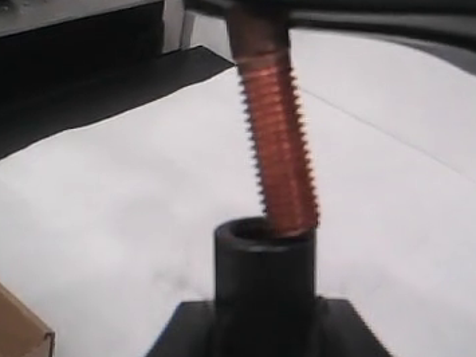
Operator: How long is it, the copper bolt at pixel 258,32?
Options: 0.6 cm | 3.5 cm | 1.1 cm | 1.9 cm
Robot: 3.5 cm
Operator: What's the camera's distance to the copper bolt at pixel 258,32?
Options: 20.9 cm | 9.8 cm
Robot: 9.8 cm
